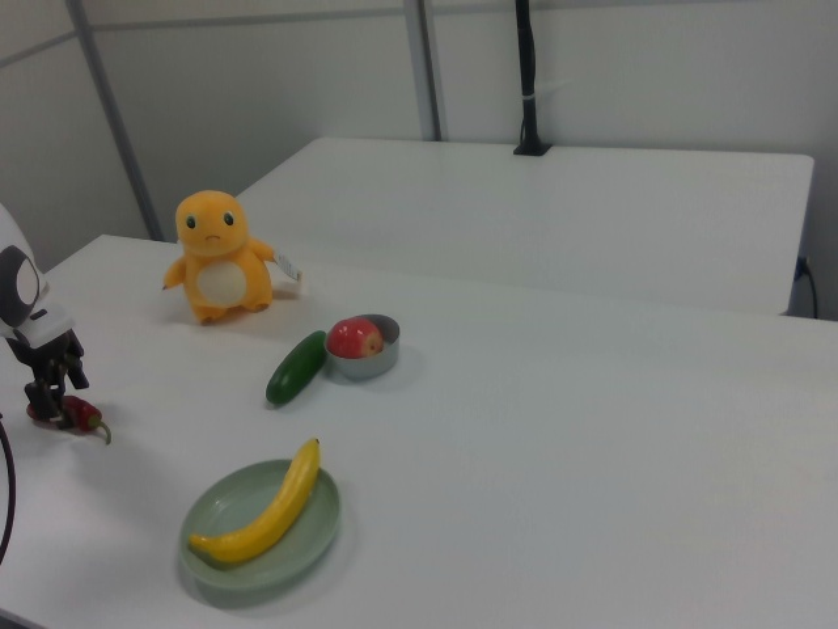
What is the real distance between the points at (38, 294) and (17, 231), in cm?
8.8
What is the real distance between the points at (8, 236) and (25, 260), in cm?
4.1
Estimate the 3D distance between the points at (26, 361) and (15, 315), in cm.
16.6
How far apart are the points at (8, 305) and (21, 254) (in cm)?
8.1
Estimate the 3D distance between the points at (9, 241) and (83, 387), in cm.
31.4
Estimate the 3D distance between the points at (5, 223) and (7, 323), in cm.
13.7
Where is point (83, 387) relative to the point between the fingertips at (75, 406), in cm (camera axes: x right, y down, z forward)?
-0.2, -2.7, 3.2
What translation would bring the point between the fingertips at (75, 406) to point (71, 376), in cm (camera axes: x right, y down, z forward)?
-1.4, -4.5, 1.8
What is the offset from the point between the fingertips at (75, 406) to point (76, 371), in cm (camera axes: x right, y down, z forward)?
-0.3, -5.3, 1.2
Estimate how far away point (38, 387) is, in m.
1.100
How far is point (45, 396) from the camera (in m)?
1.107
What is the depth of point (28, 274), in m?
0.997
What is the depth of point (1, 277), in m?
0.949
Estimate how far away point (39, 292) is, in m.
1.068
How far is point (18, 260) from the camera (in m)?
0.986
